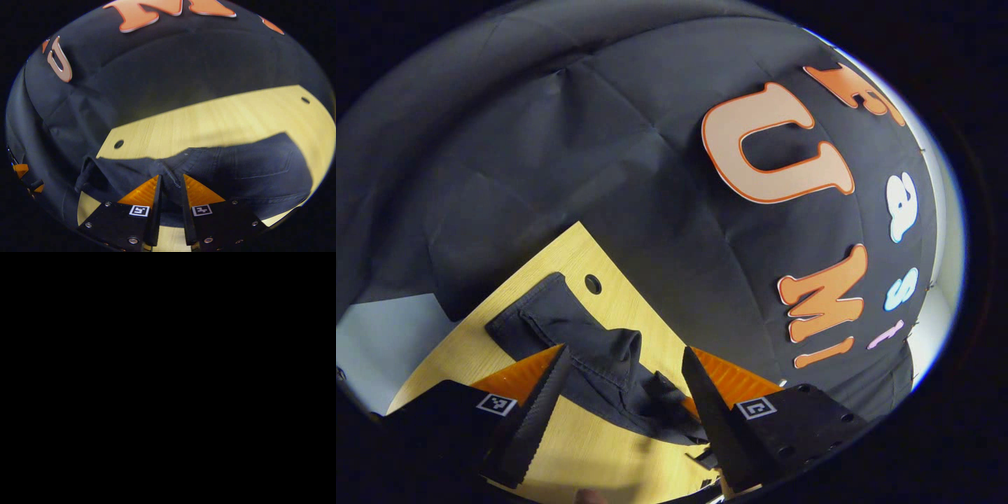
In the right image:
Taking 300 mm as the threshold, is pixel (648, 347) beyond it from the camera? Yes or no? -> yes
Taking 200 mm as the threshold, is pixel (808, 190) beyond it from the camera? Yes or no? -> yes
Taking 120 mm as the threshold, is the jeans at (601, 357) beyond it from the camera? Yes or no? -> yes
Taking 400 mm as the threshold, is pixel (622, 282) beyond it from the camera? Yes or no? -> yes
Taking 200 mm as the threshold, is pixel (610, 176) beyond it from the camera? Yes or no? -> yes
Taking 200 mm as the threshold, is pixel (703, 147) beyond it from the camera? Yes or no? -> yes
